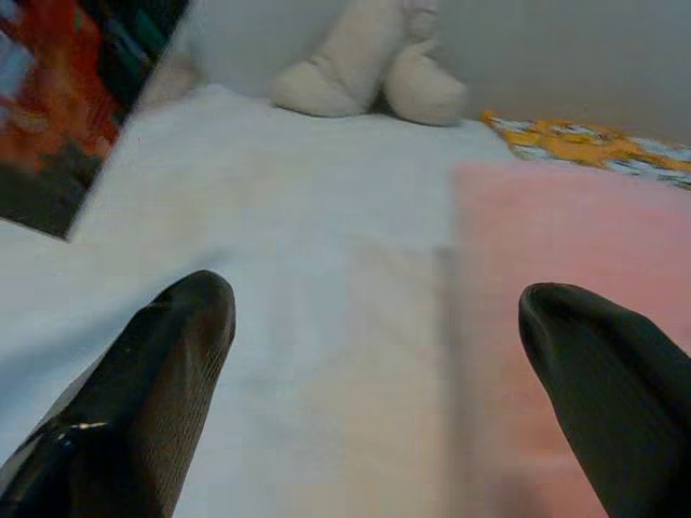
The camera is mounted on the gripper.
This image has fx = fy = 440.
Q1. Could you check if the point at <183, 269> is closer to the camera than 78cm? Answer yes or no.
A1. yes

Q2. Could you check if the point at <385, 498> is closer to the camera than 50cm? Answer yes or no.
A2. yes

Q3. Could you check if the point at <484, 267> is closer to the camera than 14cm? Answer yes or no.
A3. no

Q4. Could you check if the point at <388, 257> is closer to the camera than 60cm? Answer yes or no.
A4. yes

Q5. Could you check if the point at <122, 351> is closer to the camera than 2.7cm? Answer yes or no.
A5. no

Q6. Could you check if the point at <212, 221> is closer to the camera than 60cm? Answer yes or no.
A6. yes

